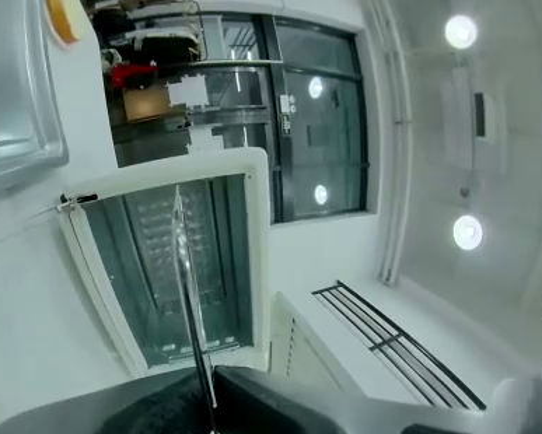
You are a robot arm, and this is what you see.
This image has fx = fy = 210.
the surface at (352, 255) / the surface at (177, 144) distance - 355 cm.
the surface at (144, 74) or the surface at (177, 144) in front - The surface at (144, 74).
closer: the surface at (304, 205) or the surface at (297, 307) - The surface at (297, 307).
